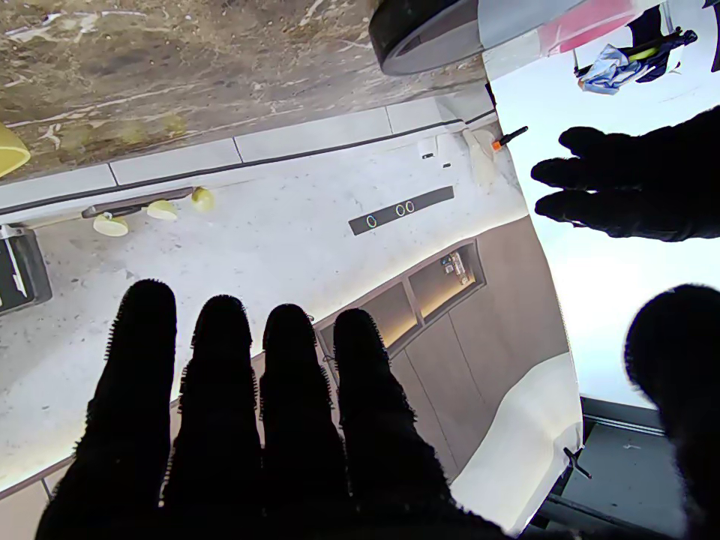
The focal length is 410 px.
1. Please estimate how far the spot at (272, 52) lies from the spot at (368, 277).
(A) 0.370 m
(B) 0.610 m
(B) 0.610 m
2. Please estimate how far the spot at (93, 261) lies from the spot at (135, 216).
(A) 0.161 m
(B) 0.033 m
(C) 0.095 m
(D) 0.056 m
(C) 0.095 m
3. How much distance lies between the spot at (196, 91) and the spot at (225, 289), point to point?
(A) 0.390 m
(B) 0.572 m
(A) 0.390 m
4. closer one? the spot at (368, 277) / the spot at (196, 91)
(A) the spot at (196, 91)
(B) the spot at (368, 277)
(A) the spot at (196, 91)
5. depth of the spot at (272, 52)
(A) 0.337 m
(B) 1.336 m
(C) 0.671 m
(A) 0.337 m
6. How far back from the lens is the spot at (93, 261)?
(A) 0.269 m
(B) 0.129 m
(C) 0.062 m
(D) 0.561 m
(D) 0.561 m
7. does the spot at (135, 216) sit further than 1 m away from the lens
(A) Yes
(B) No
(B) No
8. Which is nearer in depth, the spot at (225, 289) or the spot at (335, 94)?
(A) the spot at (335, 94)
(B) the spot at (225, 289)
(A) the spot at (335, 94)
